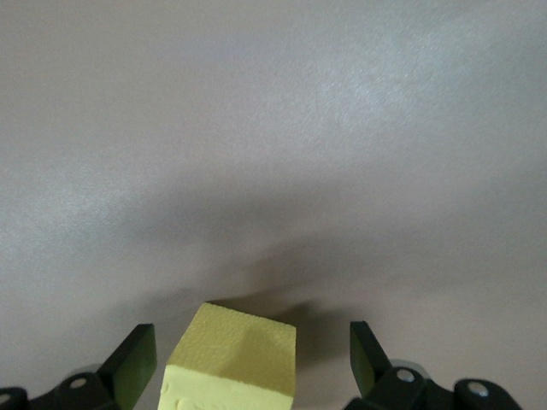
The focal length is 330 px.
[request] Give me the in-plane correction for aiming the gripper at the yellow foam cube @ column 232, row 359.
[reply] 1.1 cm to the left, then 1.7 cm down.
